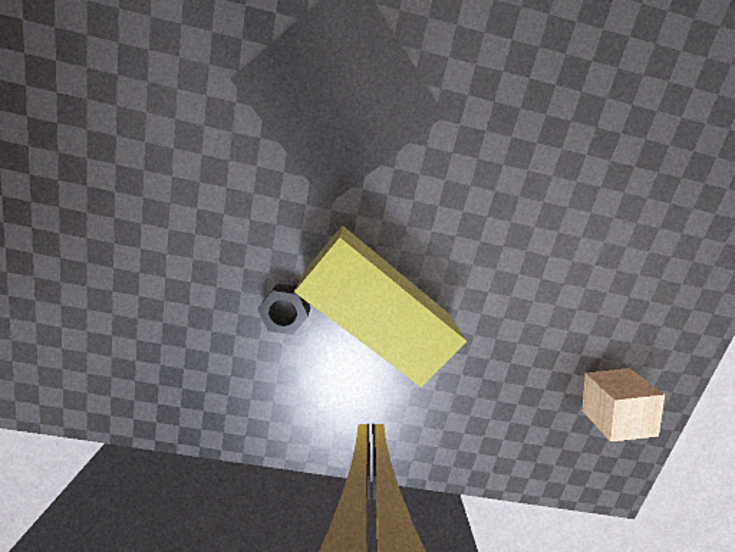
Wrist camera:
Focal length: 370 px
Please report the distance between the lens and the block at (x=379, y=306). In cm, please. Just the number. 24.2
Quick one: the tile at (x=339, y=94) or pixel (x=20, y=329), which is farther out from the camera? pixel (x=20, y=329)
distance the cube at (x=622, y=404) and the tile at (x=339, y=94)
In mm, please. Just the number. 303
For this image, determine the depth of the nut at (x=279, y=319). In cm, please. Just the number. 28.3
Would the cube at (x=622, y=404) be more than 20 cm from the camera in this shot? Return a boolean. true
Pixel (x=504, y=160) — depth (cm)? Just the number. 26.2
